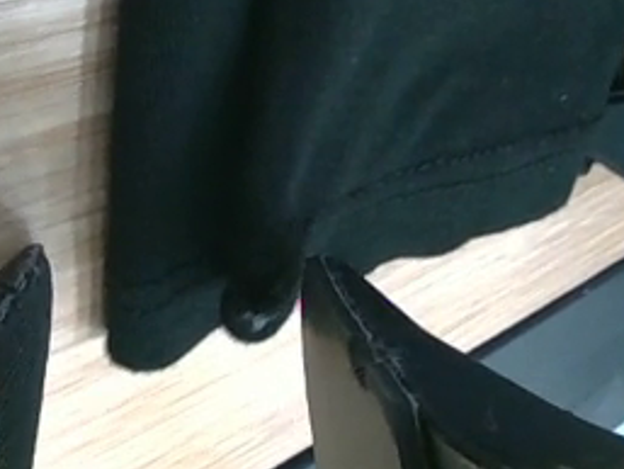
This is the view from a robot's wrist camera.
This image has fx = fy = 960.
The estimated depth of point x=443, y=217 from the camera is 20 cm.
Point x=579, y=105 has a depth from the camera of 22 cm.
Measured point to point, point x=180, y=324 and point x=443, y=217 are 6 cm apart.
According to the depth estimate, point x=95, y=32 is 13 cm from the camera.
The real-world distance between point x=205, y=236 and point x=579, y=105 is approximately 10 cm.
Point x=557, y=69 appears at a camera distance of 21 cm.
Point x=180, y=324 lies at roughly 17 cm from the camera.
